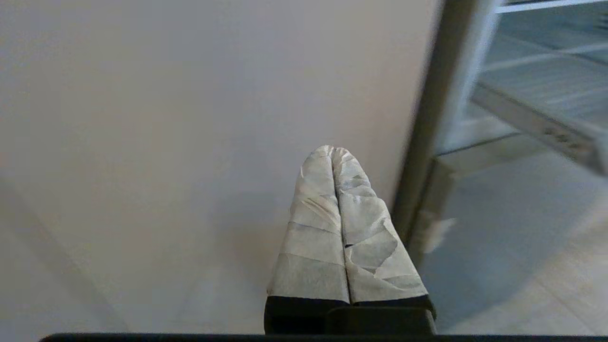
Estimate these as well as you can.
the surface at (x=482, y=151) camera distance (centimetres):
51.5
